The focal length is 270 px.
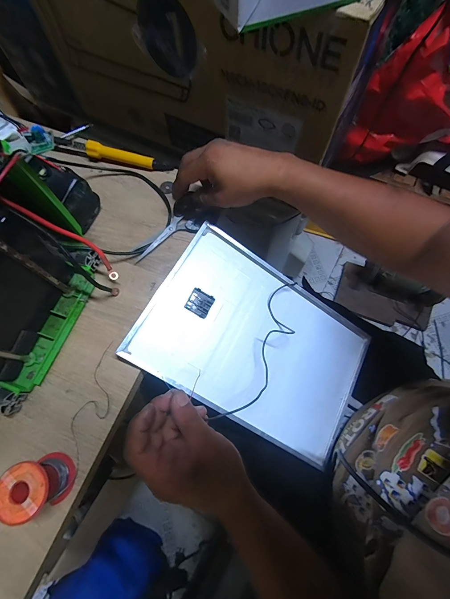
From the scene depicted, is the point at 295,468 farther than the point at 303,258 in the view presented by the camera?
No

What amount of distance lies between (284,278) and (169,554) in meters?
0.999

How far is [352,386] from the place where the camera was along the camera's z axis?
1.495ft

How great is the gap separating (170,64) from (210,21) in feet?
0.395

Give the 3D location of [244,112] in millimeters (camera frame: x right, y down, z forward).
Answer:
(36, -345, 501)

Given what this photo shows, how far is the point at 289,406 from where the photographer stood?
420 millimetres

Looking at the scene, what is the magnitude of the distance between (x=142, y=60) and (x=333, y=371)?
671 mm

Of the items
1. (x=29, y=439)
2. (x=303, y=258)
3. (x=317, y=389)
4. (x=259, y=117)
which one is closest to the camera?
(x=29, y=439)

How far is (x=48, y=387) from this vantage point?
356 millimetres

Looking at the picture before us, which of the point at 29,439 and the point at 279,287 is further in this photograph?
the point at 279,287

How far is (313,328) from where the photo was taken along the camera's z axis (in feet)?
1.482

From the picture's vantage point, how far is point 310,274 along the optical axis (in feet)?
4.020

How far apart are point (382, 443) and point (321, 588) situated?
0.160 m

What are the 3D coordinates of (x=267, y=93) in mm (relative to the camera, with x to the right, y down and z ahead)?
(71, -342, 451)

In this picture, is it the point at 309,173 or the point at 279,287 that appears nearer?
the point at 309,173

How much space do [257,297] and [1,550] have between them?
0.426 metres

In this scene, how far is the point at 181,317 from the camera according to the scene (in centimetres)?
38.8

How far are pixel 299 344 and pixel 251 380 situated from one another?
99 millimetres

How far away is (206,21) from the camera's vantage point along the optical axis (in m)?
0.408

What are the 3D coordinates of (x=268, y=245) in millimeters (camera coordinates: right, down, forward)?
(138, -169, 854)

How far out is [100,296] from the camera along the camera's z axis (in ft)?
1.300

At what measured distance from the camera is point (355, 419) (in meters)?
0.408

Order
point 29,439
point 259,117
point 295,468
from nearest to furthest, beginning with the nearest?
1. point 29,439
2. point 295,468
3. point 259,117
